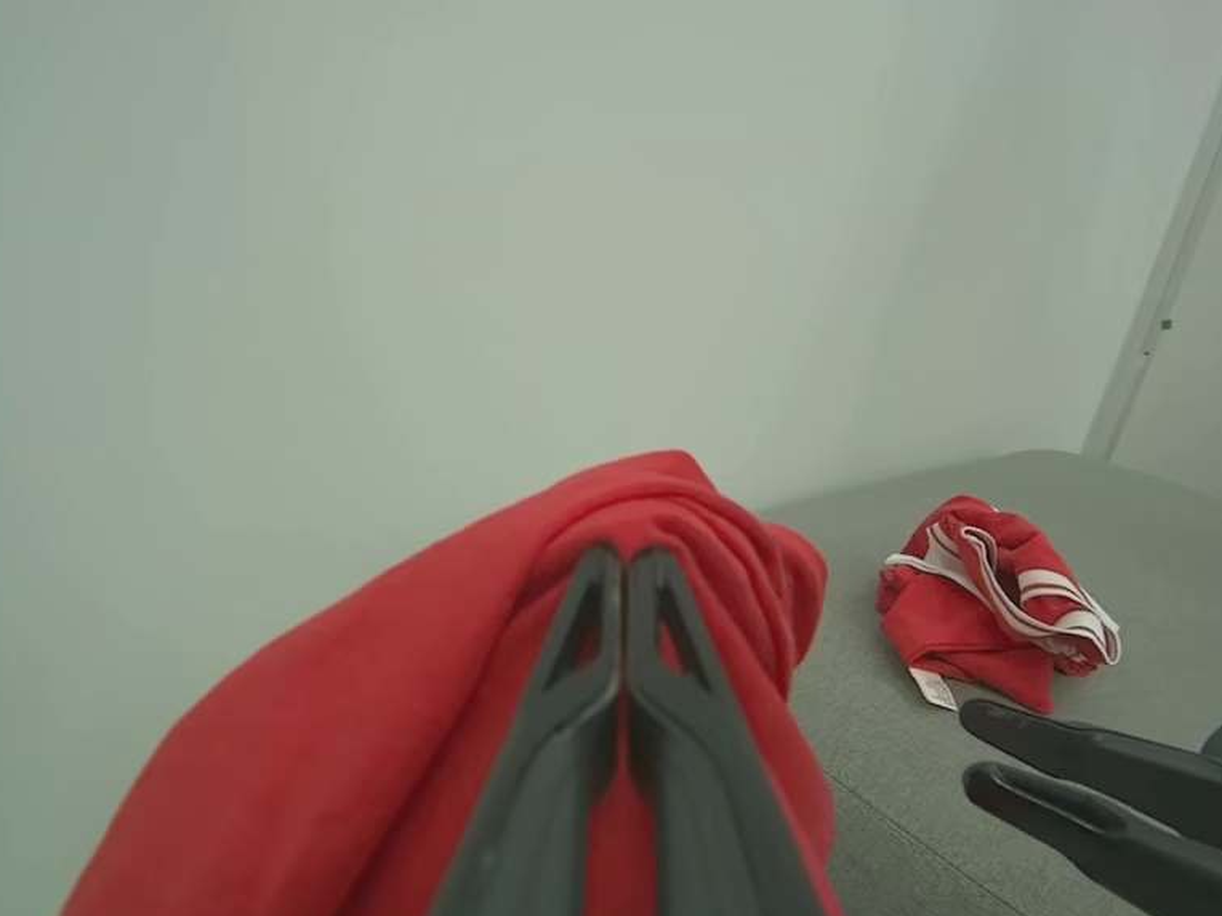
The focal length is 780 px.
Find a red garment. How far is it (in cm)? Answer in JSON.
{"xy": [992, 617], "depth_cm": 52.8}
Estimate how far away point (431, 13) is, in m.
0.440
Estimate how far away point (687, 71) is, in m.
0.573
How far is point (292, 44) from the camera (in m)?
0.403
